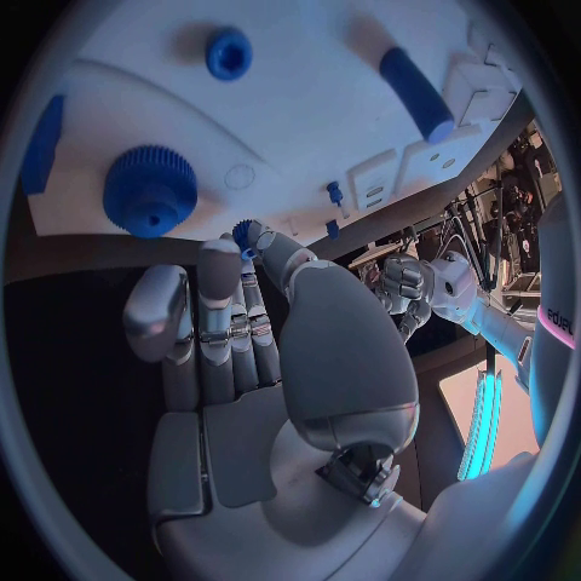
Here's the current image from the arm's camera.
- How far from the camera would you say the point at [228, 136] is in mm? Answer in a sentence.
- The camera is 72 millimeters from the point at [228, 136].
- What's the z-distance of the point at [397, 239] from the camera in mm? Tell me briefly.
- Approximately 1410 millimeters.
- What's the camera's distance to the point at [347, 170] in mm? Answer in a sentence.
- Its depth is about 138 millimeters.
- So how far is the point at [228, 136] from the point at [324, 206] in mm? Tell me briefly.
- Approximately 153 millimeters.
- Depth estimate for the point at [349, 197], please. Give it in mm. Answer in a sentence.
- It's about 193 millimeters away.
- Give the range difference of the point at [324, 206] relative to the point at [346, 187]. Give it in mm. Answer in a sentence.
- It's 33 millimeters deeper.
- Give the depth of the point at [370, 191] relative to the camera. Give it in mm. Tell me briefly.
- About 173 millimeters from the camera.
